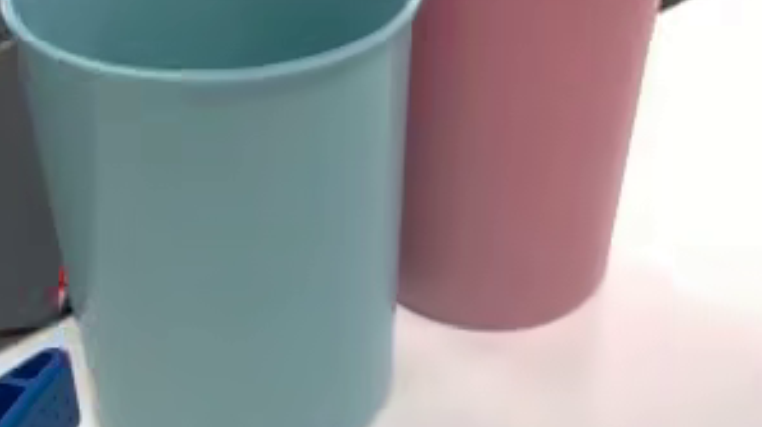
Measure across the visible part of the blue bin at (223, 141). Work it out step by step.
Real size ≈ 14.2 cm
Opposite edges: (57, 230), (403, 148)
Size in the image = sqrt((403 - 57)^2 + (230 - 148)^2) = 356 px
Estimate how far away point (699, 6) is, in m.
0.919
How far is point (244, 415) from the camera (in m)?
0.427
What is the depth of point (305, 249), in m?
0.388
